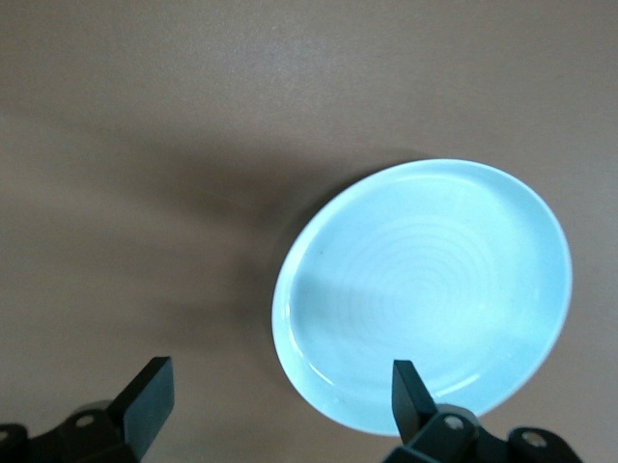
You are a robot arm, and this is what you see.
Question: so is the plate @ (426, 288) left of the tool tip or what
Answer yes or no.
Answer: no

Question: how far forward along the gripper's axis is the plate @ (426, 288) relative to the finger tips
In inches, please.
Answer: 3.0 in from the fingertips.

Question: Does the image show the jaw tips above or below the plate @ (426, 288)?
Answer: The jaw tips appear below the plate @ (426, 288) in the image.

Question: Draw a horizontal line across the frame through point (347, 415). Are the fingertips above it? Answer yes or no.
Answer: Yes.

